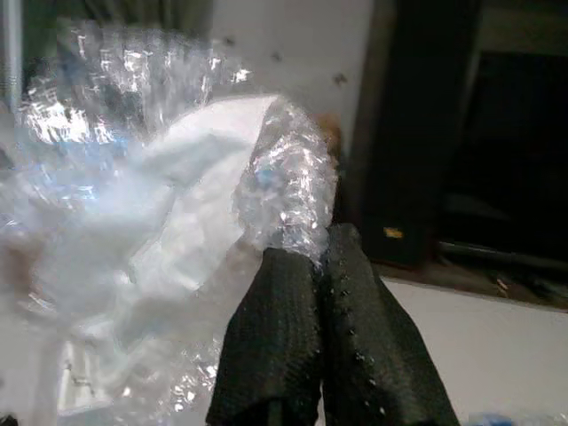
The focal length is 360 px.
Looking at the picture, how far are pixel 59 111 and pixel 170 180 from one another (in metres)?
0.047

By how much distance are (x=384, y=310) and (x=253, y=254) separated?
42mm

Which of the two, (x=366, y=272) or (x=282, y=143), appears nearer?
(x=366, y=272)

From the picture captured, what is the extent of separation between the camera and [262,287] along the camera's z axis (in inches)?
2.71

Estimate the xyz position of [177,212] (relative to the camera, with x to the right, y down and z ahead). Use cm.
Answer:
(-3.4, 0.1, 11.3)

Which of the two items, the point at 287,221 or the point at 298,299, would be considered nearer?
the point at 298,299

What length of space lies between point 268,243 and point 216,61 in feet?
0.236

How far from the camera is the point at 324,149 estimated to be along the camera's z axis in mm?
114

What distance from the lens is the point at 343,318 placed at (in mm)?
63

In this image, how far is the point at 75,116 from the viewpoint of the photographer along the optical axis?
12.0cm

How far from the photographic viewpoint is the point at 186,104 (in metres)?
0.119

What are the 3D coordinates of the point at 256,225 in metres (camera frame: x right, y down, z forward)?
(-0.008, 0.005, 0.097)

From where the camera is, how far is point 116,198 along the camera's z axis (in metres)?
0.114

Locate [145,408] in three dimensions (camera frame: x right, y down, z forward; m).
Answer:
(-0.038, 0.054, 0.096)

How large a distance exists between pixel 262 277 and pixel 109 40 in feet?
0.326

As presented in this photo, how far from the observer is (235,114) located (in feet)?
0.384

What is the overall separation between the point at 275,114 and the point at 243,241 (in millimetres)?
45

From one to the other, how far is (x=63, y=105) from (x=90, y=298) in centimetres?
6.5

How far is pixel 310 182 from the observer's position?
9.9 cm

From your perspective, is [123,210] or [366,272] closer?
[366,272]

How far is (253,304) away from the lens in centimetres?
6.6
